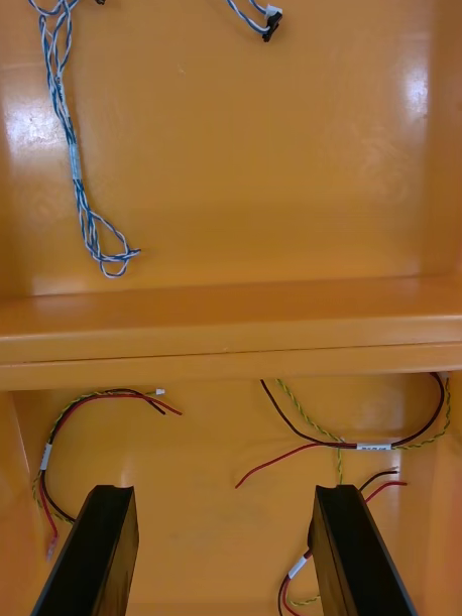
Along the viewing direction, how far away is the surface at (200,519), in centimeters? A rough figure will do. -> Looks like 30 cm.
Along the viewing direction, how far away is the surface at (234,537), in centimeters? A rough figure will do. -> Looks like 31 cm.
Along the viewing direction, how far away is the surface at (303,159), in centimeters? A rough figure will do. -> Looks like 23 cm.
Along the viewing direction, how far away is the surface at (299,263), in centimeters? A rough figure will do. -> Looks like 25 cm.
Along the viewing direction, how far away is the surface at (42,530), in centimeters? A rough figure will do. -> Looks like 31 cm.
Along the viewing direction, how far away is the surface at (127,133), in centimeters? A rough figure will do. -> Looks like 23 cm.
